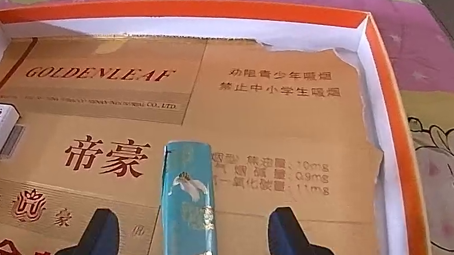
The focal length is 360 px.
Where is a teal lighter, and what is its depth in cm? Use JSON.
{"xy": [188, 217], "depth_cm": 14.6}
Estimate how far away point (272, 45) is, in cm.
23.9
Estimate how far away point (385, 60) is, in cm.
17.5
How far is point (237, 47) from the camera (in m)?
0.241
